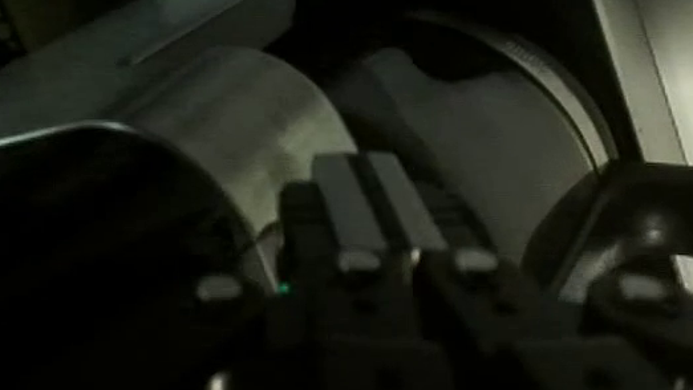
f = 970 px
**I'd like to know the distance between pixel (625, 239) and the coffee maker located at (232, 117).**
190 mm

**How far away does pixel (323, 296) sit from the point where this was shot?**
126 mm

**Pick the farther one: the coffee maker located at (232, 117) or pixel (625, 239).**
pixel (625, 239)

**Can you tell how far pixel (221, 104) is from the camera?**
214 mm

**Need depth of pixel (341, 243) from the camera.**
141 mm

